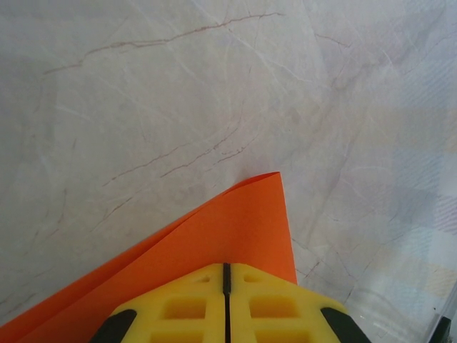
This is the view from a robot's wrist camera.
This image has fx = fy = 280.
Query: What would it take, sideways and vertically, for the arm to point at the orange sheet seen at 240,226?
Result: Right: 5 millimetres, then up: 15 millimetres
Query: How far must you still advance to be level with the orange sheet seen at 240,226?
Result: 8 millimetres
